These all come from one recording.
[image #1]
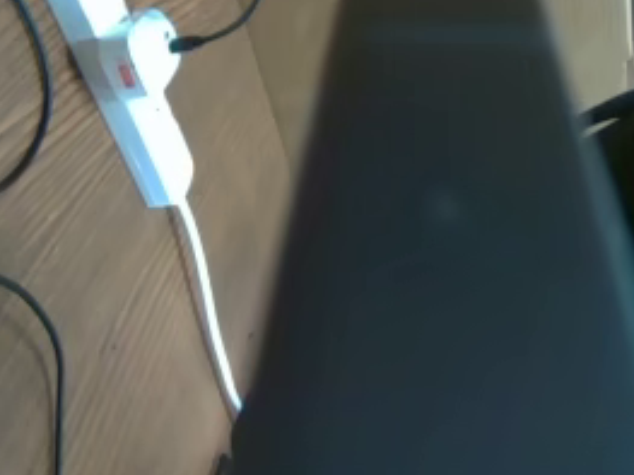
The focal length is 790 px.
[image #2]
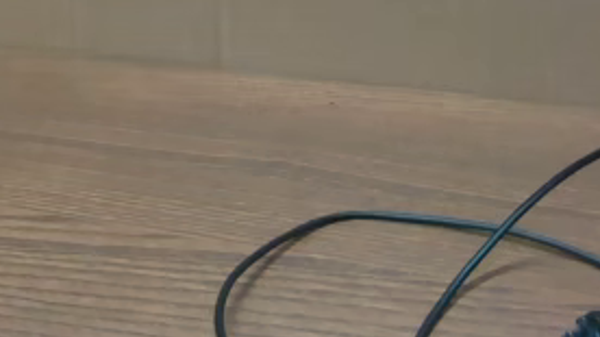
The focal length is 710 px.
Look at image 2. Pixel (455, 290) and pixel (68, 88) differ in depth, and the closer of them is pixel (455, 290).
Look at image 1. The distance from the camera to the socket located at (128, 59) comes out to 538 mm.
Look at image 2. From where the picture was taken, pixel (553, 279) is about 403 mm away.
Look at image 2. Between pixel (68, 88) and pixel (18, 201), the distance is 169 mm.
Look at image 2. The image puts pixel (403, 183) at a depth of 481 mm.
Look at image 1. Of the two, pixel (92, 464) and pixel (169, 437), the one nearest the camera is pixel (92, 464).
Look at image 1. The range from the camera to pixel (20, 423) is 459 mm.
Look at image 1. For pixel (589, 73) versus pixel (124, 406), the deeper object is pixel (589, 73).
